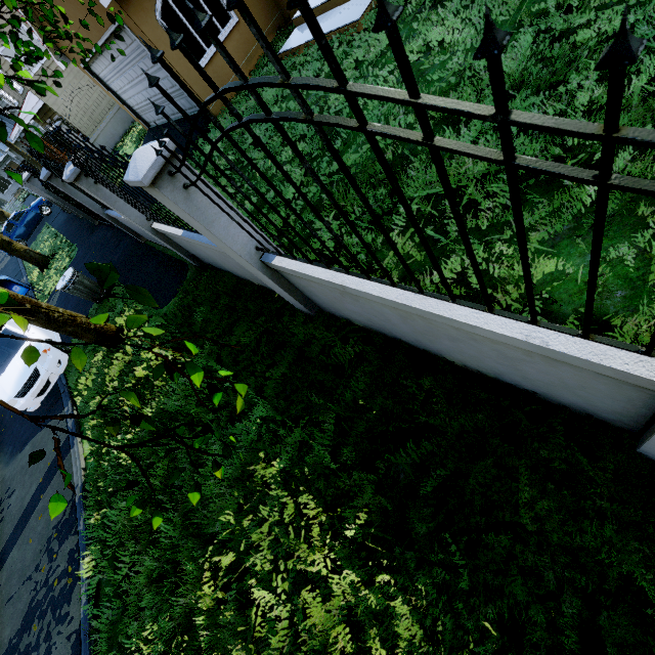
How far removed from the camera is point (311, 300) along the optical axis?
13.9 ft

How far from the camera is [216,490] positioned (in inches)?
146

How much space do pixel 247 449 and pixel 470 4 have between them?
7.32 meters

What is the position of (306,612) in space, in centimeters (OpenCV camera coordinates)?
(-18, 249, 286)

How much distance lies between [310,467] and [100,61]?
14426 millimetres

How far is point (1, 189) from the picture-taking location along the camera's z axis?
41.6 meters

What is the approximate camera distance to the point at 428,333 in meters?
2.74

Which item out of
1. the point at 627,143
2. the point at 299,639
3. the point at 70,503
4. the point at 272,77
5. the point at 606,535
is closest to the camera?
the point at 627,143

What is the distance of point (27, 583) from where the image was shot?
550cm

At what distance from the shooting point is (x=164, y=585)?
402 cm

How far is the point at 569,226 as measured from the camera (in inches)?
125

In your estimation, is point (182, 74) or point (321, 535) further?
point (182, 74)

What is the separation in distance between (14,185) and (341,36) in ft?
180

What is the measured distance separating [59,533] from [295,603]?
523 cm

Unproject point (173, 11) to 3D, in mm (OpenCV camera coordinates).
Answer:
(-3935, -8066, 8367)

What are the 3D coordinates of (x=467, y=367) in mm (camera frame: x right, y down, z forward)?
(1323, 383, 3102)

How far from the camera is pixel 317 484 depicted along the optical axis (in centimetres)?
331

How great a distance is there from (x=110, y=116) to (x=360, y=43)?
17584 millimetres

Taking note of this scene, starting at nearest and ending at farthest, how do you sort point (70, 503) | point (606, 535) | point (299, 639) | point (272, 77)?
1. point (272, 77)
2. point (606, 535)
3. point (299, 639)
4. point (70, 503)

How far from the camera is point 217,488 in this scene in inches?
153

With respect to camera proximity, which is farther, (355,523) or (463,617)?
(355,523)

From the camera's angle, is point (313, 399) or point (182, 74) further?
point (182, 74)

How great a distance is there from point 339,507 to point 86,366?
7307 mm
